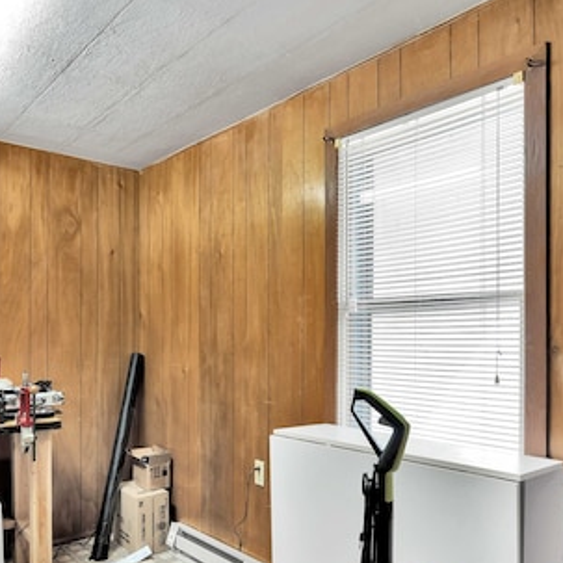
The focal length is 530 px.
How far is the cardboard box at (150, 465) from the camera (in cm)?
351.2
